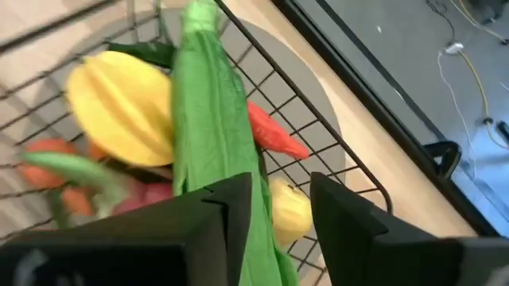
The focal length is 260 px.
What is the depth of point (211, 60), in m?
0.180
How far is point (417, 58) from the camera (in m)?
1.865
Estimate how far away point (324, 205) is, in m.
0.091
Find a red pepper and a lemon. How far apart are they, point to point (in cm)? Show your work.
Red pepper: at (274, 135), depth ≈ 22.5 cm
Lemon: at (290, 210), depth ≈ 24.0 cm
Offset across the image ≈ 7.1 cm
Depth offset = 24.0 - 22.5 = 1.5 cm
Total distance = √(offset across the image² + depth offset²) = √(7.1² + 1.5²) = 7.3 cm
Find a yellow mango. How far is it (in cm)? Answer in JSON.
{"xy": [128, 104], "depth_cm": 19.0}
